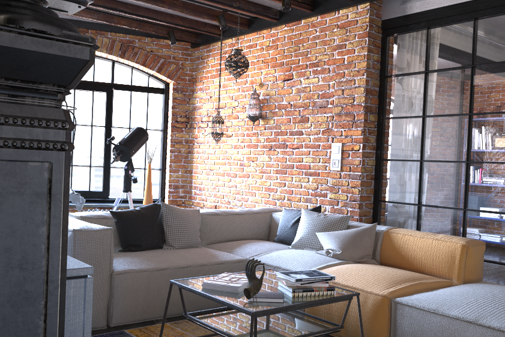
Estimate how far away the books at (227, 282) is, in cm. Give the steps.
Edges: (203, 281), (251, 283)
Physical span ≈ 27.1 cm
Apparent span = √((251 - 203)² + (283 - 281)²) = 48 px
Focal length ≈ 530 px
Depth = focal length · physical span / apparent span = 530 · 27.1 / 48 = 299.2 cm
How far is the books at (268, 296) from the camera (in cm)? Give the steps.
Edges: (248, 300), (283, 299)
Physical span ≈ 18.1 cm
Apparent span = √((283 - 248)² + (300 - 299)²) = 35 px
Depth = focal length · physical span / apparent span = 530 · 18.1 / 35 = 274.1 cm
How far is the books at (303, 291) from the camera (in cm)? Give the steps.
Edges: (278, 289), (334, 293)
Physical span ≈ 30.9 cm
Apparent span = √((334 - 278)² + (293 - 289)²) = 56 px
Depth = focal length · physical span / apparent span = 530 · 30.9 / 56 = 292.4 cm
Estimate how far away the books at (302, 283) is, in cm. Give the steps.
Edges: (277, 278), (334, 277)
Physical span ≈ 31.0 cm
Apparent span = √((334 - 277)² + (278 - 277)²) = 57 px
Depth = focal length · physical span / apparent span = 530 · 31.0 / 57 = 288.2 cm
